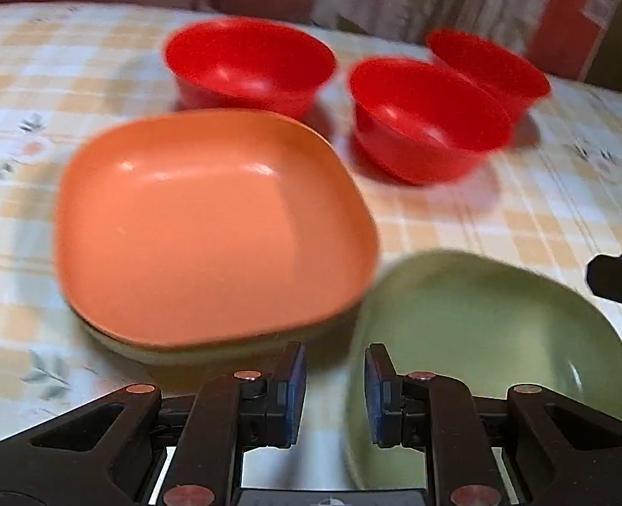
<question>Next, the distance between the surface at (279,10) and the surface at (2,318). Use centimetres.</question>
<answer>50.6 centimetres</answer>
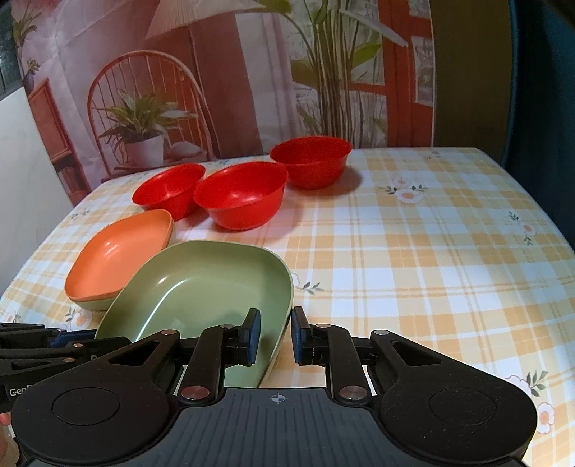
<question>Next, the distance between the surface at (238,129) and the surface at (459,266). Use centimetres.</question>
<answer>54.7 centimetres</answer>
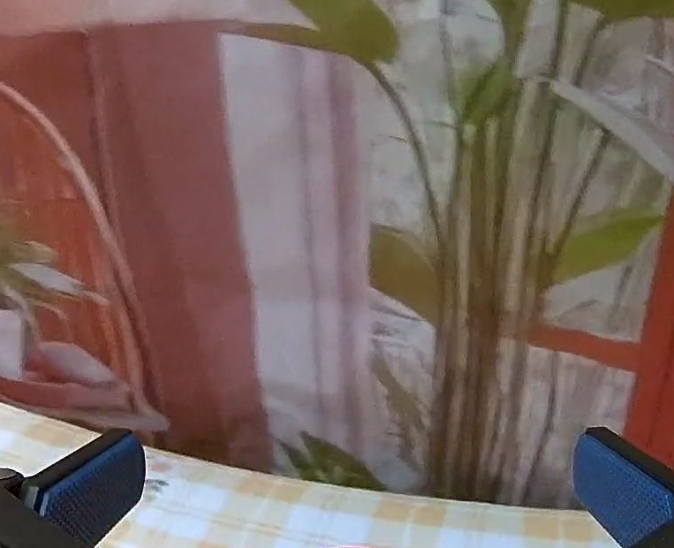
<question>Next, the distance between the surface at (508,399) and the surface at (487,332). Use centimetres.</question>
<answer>6.0 centimetres</answer>
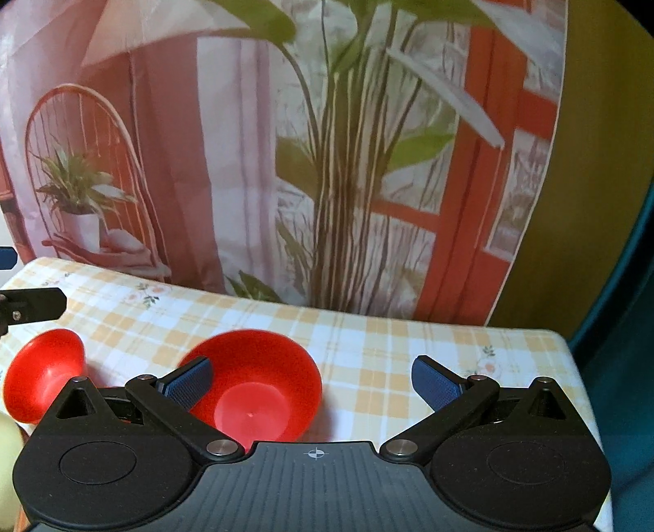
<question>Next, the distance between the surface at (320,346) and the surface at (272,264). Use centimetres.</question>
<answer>15.6 centimetres</answer>
